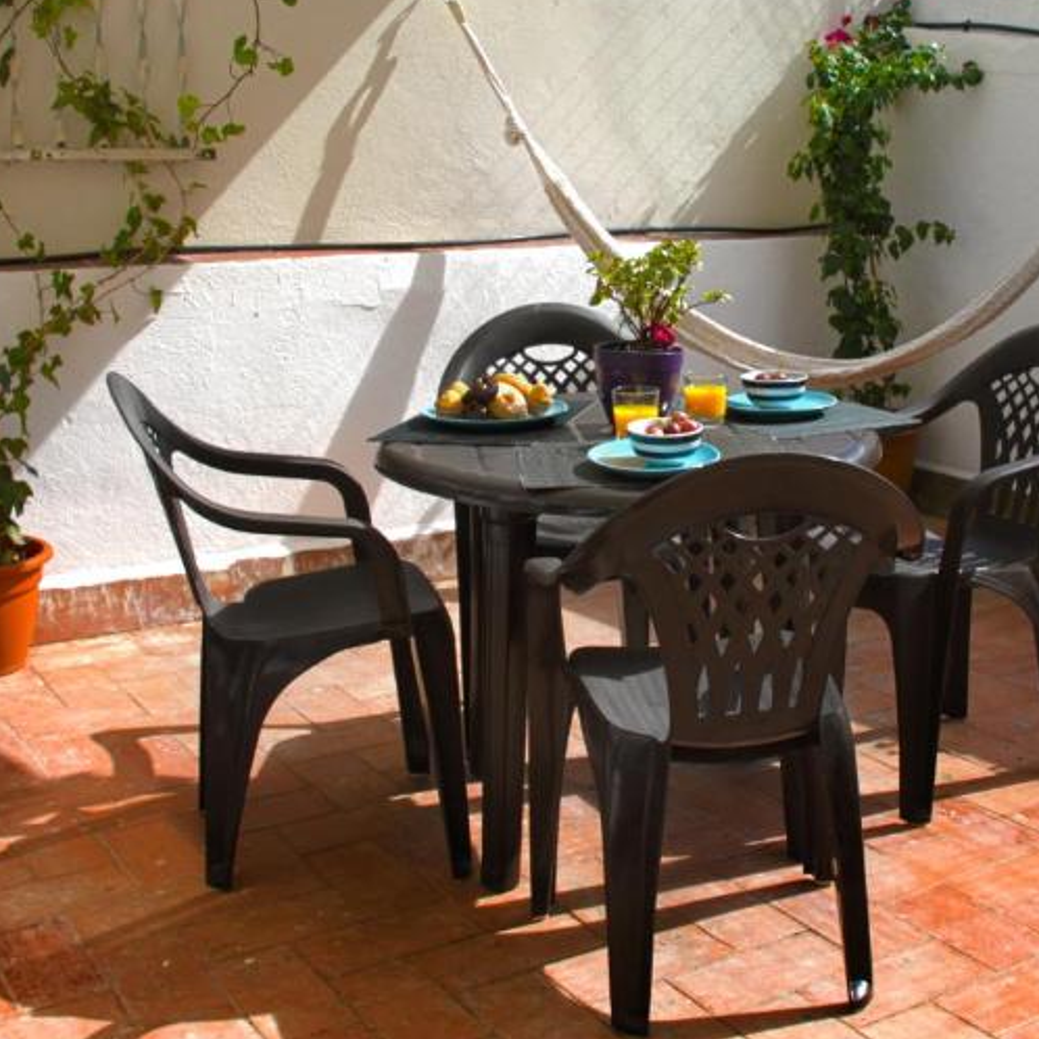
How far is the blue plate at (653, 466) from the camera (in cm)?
264.3
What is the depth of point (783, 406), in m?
3.141
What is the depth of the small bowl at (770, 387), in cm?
317.4
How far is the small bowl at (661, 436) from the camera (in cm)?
264.5
